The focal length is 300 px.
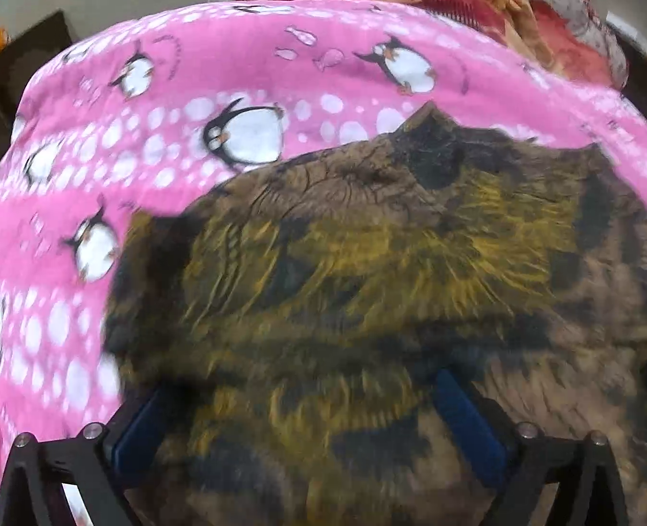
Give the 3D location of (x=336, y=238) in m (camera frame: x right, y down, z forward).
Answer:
(0.005, -0.010, 0.122)

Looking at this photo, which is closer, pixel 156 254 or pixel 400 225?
pixel 156 254

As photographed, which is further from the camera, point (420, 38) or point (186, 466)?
point (420, 38)

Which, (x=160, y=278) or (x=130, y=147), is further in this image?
(x=130, y=147)

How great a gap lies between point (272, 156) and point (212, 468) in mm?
156

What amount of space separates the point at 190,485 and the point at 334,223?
0.122 metres

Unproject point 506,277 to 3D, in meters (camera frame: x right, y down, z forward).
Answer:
(0.084, 0.006, 0.115)

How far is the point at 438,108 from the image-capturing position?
154 millimetres

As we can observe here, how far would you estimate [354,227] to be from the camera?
125mm

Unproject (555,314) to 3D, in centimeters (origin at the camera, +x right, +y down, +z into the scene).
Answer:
(11.6, 2.3, 11.2)

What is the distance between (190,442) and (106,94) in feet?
0.810

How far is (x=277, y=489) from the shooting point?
81 mm

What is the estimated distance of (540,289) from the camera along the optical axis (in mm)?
115

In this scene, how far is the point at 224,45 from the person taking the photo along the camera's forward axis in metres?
0.148

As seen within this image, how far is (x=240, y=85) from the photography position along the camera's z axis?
0.509 ft

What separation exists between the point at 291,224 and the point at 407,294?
0.057 meters

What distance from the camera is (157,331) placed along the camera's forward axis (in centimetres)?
9.7

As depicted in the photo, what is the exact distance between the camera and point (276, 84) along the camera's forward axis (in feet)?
0.512

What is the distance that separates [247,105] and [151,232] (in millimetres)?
101

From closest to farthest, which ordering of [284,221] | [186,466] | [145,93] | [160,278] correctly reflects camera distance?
1. [186,466]
2. [160,278]
3. [284,221]
4. [145,93]

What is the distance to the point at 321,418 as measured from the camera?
0.309ft

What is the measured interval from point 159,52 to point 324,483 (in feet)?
0.880

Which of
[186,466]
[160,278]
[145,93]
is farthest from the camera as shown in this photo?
[145,93]
